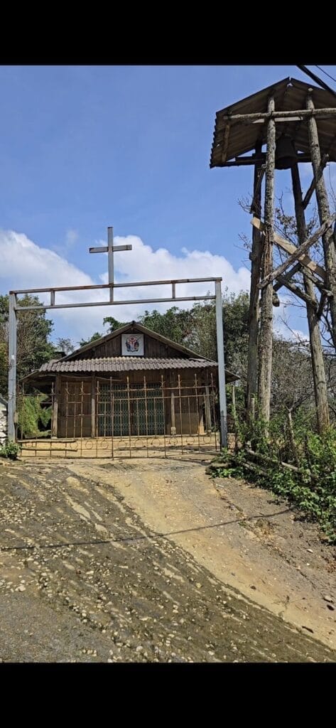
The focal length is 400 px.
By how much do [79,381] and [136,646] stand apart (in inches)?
643

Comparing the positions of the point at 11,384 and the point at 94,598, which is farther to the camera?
the point at 11,384

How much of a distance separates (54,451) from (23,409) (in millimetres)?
3811

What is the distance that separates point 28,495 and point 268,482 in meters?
4.67

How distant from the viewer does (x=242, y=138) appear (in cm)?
1153

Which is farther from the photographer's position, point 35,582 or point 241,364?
point 241,364

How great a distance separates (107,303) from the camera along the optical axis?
39.0 ft

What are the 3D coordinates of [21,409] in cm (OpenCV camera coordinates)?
(-574, 177, 1586)

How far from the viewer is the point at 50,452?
1248 centimetres

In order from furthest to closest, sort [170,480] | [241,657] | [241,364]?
[241,364]
[170,480]
[241,657]

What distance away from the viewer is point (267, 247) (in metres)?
10.2

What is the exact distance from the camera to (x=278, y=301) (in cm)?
1012

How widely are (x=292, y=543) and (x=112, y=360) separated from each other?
15114mm

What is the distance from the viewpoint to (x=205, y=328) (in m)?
31.7

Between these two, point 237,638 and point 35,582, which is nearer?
point 237,638

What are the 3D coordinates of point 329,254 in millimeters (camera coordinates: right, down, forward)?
(3755, -2528, 9375)

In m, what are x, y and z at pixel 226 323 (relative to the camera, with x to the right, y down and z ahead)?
(4.32, -2.98, 29.98)

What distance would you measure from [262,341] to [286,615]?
21.0ft

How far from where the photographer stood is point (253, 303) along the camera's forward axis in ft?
38.1

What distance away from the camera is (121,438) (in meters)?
15.7

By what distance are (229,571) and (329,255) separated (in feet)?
23.8

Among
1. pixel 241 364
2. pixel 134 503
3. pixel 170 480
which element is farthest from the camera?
pixel 241 364

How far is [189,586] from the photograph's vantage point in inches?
187
